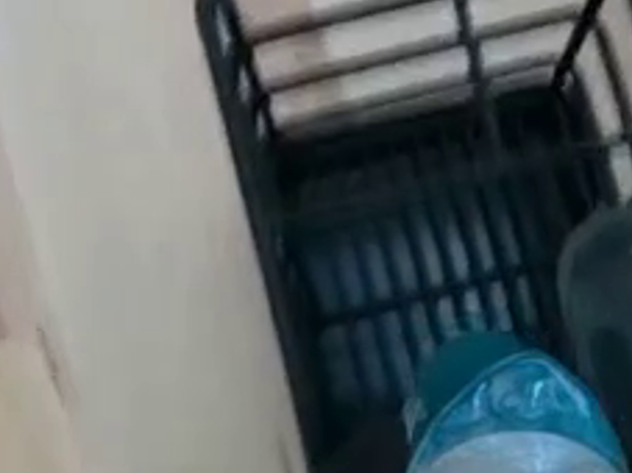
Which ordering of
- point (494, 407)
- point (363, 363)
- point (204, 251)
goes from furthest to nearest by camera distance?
point (204, 251), point (363, 363), point (494, 407)

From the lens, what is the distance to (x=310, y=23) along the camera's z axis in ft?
0.755

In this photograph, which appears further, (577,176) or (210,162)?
(210,162)

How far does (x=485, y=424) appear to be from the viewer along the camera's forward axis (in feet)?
0.257

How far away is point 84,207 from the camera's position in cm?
23.6

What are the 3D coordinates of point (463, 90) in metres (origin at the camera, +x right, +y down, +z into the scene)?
(0.037, -0.036, 0.223)

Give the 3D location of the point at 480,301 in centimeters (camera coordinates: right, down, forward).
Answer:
(3.9, 1.5, 20.7)

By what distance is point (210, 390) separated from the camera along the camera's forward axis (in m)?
0.222

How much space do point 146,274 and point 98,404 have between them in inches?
1.35

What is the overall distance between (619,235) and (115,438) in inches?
5.05

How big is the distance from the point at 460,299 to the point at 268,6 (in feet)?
0.308

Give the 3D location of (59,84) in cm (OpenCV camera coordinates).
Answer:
(-6.5, -3.9, 24.4)

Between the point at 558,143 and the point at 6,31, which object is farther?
the point at 6,31

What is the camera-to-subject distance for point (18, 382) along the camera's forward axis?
0.228 meters

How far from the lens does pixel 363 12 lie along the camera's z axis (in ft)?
0.743

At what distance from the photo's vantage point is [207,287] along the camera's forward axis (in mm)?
228

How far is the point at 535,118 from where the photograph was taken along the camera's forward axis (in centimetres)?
21.9

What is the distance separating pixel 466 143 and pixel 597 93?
40 mm

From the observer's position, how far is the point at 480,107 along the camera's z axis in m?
0.211

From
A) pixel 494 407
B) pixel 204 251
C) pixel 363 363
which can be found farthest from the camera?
pixel 204 251

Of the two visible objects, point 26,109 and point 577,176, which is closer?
point 577,176

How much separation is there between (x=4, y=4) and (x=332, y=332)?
0.126m
